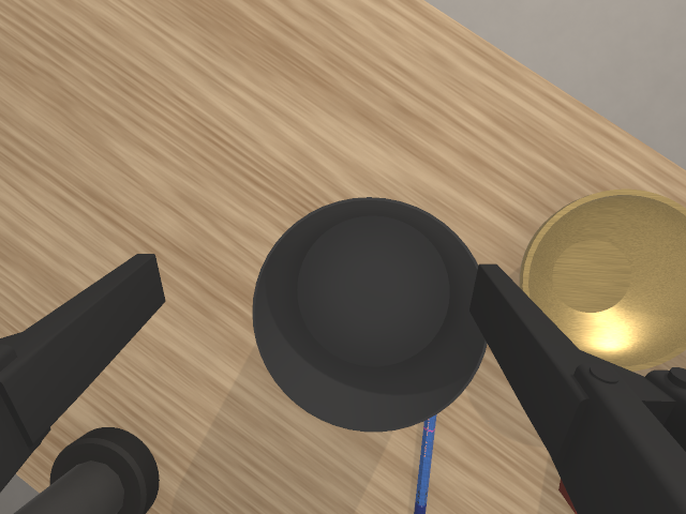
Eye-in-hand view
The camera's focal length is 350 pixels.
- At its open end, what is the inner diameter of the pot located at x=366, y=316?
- ~13 cm
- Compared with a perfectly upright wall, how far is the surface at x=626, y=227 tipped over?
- ~59°
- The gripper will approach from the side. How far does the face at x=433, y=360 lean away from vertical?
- ~3°
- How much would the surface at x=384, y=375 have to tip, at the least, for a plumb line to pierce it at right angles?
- ~86°
